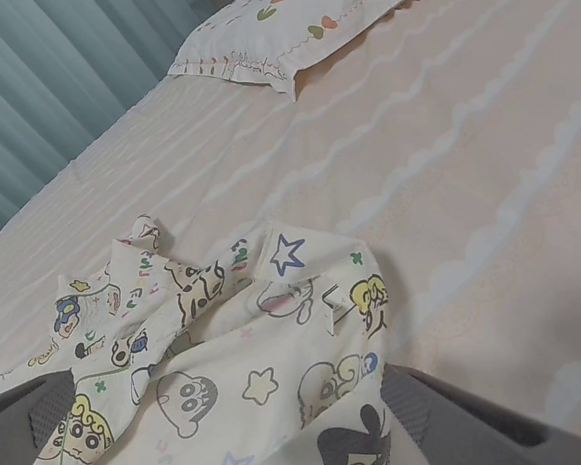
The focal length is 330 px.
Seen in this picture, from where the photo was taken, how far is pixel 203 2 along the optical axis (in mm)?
1274

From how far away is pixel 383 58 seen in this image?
0.360 m

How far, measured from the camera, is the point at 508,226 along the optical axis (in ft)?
0.557

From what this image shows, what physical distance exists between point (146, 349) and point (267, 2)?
0.505m

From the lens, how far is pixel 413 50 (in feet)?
1.113

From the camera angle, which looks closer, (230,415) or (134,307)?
(230,415)

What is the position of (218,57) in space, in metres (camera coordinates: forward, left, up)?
(0.614, 0.139, 0.367)

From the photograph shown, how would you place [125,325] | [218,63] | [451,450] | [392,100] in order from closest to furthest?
[451,450] → [125,325] → [392,100] → [218,63]

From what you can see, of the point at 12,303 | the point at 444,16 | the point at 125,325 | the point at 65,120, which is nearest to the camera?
the point at 125,325

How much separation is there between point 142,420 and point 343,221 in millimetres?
188

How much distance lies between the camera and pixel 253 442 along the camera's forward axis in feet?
0.495

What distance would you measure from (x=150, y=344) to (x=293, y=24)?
1.369ft

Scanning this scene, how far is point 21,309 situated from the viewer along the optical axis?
39.5 centimetres

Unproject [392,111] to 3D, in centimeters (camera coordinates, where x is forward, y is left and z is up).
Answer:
(28.5, -9.5, 10.7)

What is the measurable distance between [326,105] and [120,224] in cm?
30.9

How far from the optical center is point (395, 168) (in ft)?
0.784

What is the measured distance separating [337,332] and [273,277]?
49mm

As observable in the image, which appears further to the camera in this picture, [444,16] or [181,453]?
[444,16]

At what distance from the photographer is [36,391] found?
6.2 cm

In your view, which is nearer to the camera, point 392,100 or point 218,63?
point 392,100

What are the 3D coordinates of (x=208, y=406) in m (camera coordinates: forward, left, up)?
(0.173, 0.044, -0.101)

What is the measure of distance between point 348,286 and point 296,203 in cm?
10.4

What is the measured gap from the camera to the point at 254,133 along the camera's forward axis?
384mm
